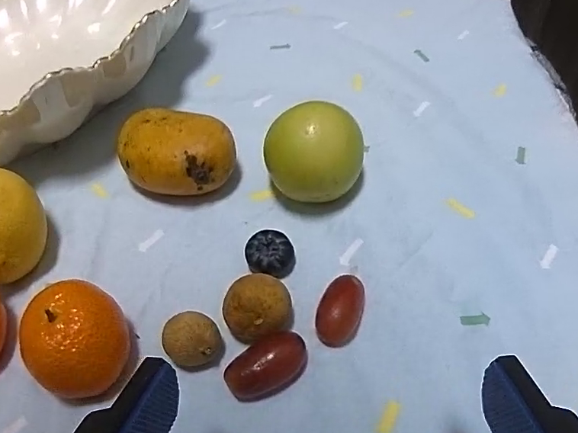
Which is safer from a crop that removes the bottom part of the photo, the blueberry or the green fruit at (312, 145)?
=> the green fruit
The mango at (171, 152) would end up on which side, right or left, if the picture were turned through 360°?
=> left
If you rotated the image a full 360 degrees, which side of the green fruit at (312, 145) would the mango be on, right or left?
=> left
